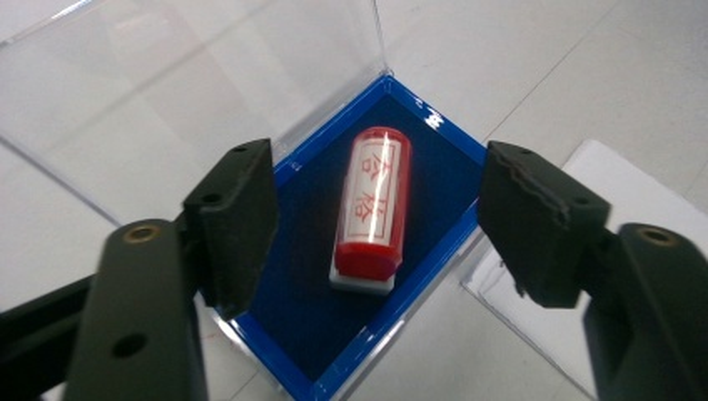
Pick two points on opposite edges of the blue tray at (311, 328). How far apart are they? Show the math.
Physical span ≈ 13.1 cm
Edge pixels: (250, 346), (443, 118)
Apparent span = √((443 - 250)² + (346 - 118)²) = 299 px
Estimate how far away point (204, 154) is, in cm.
18.0
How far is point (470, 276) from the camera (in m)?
0.160
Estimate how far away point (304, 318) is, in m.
0.139
